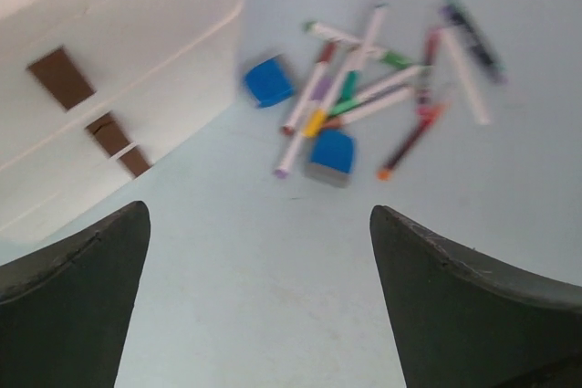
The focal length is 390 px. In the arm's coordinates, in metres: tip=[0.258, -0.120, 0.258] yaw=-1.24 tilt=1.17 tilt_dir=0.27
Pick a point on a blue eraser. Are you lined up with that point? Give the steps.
Blue eraser: pixel (265, 79)
Spot straight below the gripper: (227, 259)
Error right in the image ~ 0.036 m
Error up in the image ~ 0.182 m
Image right, in the arm's axes = (cos(yaw), sin(yaw)) = (cos(-1.24), sin(-1.24)) = (0.325, -0.946)
Image up, in the arm's axes = (-sin(yaw), cos(yaw)) = (0.946, 0.325)
Move = error right * image right + error up * image up = 0.036 * (0.325, -0.946) + 0.182 * (0.946, 0.325) = (0.184, 0.025) m
Target = tip + move = (0.258, -0.120) + (0.184, 0.025) = (0.442, -0.095) m
Distance to move = sqrt(0.184**2 + 0.025**2) = 0.186 m
Lined up (within 0.02 m)? 0.186 >= 0.02, so no
